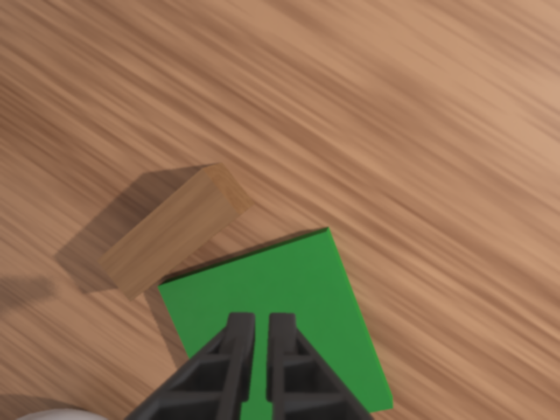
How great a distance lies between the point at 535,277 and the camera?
181 millimetres

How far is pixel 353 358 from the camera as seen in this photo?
0.646 feet

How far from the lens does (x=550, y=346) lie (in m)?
0.19

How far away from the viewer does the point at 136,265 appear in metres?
0.19

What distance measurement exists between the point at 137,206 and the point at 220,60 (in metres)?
0.08

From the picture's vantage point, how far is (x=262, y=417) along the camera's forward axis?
0.21 metres

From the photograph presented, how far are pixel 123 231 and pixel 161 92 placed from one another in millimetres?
74

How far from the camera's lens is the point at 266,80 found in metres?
0.19

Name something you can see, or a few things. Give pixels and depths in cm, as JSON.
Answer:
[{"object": "tile", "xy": [283, 286], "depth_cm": 19.7}, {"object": "block", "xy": [175, 229], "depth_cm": 18.6}]

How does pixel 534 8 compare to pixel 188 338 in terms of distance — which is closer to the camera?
pixel 534 8

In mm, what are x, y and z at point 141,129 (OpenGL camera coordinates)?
(-67, 39, -205)

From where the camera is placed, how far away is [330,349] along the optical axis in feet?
0.65

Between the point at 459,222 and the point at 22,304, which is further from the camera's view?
the point at 22,304

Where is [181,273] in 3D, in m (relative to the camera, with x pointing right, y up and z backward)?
(-0.050, -0.032, -0.217)

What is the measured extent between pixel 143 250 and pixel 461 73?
154mm

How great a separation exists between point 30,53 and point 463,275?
0.23 meters

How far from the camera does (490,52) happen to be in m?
0.17
